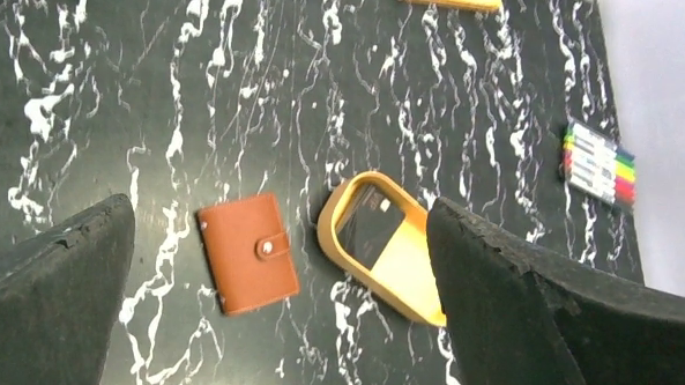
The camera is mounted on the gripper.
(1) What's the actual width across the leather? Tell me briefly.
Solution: About 0.081m, judging by the image.
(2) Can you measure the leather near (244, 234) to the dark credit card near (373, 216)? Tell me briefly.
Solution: Roughly 0.148m in a straight line.
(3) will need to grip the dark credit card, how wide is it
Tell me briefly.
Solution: I'd put it at 0.060m.
